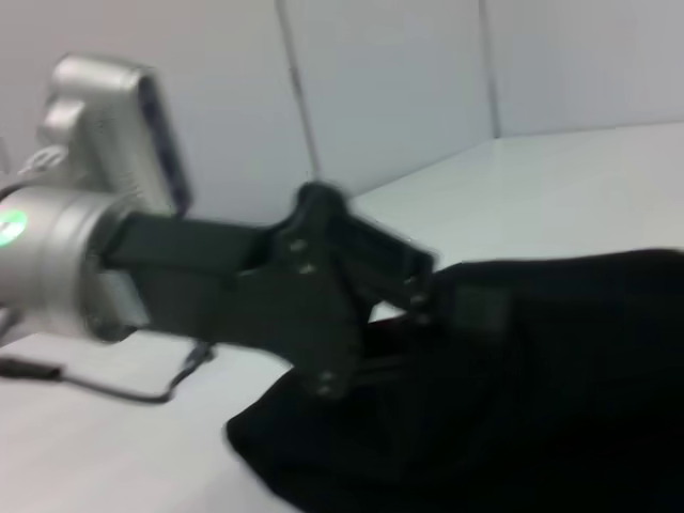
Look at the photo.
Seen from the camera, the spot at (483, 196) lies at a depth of 848 mm.
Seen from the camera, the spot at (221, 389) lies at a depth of 472 mm.
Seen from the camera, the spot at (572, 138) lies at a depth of 1070 mm.
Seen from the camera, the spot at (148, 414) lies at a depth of 466 mm.
